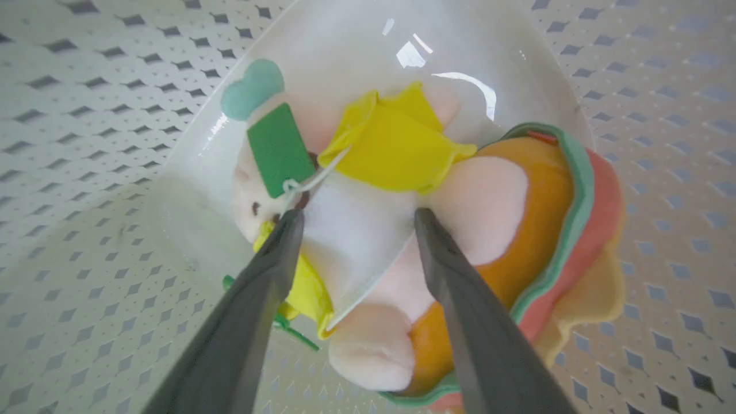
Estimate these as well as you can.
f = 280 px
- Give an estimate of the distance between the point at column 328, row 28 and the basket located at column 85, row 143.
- 124 mm
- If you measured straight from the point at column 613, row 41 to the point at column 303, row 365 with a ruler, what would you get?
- 252 mm
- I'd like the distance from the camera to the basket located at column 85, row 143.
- 118 mm
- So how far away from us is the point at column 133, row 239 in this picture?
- 171 mm
